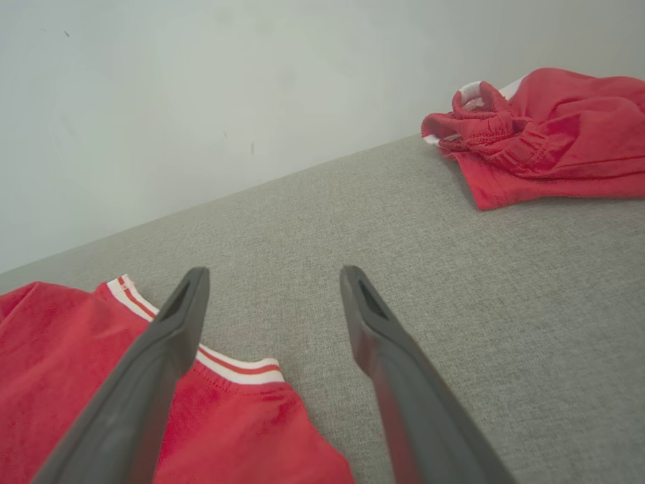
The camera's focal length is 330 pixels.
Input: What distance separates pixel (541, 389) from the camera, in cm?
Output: 13.7 cm from the camera.
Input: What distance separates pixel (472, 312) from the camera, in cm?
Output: 16.9 cm from the camera.
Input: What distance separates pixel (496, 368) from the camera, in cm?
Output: 14.7 cm from the camera.
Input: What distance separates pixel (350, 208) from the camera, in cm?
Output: 26.8 cm from the camera.
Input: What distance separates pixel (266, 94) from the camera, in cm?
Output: 47.0 cm from the camera.
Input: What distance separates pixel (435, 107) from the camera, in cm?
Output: 50.4 cm from the camera.
